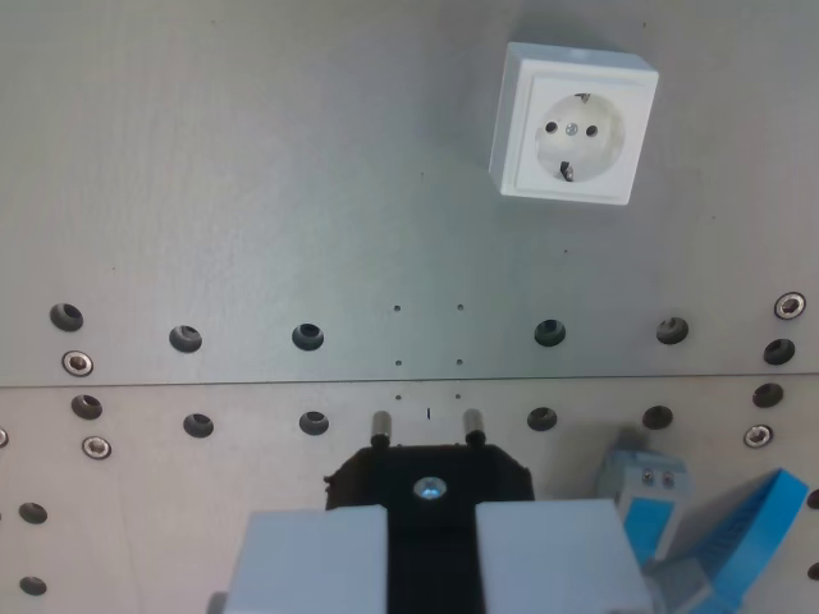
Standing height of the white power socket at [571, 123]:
53 mm
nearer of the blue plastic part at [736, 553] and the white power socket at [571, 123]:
the white power socket
